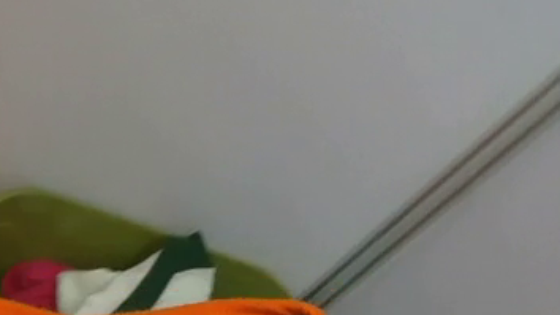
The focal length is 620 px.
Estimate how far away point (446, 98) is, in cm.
62.4
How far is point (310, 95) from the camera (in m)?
0.59
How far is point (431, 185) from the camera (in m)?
0.71
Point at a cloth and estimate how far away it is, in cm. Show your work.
Pixel: (30, 280)
Edge pixels: (7, 273), (56, 287)
Span in the image = sqrt((56 - 7)^2 + (287 - 273)^2) = 51 px
True span ≈ 5.6 cm
Distance = focal length * true span / span in the image = 620 * 5.6 / 51 = 68.1 cm
